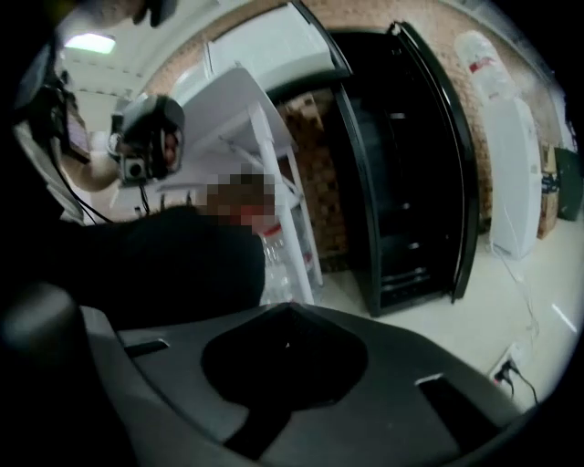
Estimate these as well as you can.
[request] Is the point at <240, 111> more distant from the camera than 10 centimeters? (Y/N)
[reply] Y
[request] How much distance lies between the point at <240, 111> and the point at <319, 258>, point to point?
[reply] About 89.5 centimeters apart.
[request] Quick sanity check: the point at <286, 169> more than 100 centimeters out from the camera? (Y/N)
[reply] N
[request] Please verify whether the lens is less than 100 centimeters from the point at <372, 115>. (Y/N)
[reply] Y
